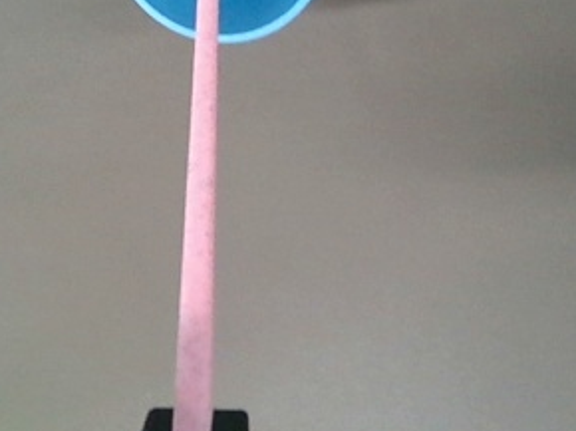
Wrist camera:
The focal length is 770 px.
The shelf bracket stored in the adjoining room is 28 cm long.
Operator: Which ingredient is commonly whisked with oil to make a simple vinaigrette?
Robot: Vinegar
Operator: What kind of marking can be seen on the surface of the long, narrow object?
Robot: Small dark specks
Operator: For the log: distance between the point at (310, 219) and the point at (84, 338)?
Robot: Looks like 19.2 centimeters.
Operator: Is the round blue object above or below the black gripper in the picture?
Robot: Above
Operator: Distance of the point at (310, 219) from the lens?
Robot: The point at (310, 219) sits about 43.4 centimeters away.
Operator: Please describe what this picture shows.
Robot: A long, thin pink stick extends from a black gripper at the bottom edge to a round blue object at the top, against a plain greyish-brown surface.
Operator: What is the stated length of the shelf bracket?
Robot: 28 cm
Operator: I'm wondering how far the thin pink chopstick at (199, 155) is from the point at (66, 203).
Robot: I'd say 31.1 centimeters.
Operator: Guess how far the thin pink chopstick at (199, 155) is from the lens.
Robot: 17.3 centimeters from the camera.
